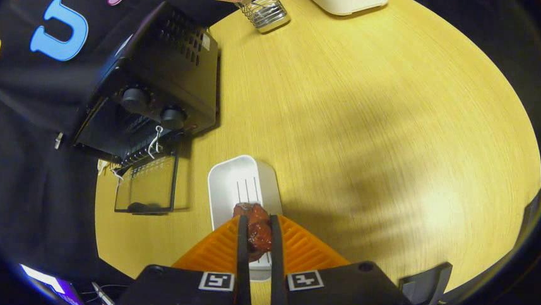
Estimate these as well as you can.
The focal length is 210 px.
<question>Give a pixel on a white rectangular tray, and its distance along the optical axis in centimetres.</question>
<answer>(241, 184), 24.4 cm</answer>
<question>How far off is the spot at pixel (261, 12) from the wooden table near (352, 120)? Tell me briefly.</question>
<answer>~28.2 cm</answer>
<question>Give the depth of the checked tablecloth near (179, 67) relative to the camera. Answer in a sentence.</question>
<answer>There isn't a checked tablecloth in this view.</answer>
